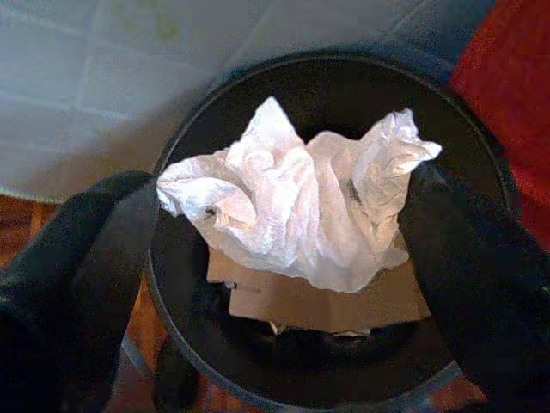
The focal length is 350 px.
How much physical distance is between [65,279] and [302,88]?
12.07 inches

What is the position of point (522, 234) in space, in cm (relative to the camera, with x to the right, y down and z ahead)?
(4.8, 0.6, 6.7)

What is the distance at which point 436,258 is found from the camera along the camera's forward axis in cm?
8.1

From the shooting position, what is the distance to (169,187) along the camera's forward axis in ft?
0.32

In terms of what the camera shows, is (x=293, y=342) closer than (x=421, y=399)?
No

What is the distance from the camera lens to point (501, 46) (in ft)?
0.71

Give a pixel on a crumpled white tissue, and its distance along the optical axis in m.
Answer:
(296,206), 0.103 m

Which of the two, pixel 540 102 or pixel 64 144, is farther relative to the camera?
pixel 64 144

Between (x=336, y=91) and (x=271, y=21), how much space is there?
0.321 feet

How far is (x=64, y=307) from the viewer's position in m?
0.06

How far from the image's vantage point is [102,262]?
67mm

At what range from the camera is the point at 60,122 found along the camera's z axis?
14.68 inches

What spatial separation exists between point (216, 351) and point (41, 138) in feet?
1.06

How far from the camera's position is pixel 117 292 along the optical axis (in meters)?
0.07

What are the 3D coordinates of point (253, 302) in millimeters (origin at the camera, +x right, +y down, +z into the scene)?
(-22, 103, 354)

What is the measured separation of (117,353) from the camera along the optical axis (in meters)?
0.08

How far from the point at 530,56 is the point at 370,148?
0.17 metres

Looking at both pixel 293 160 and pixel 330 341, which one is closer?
pixel 293 160
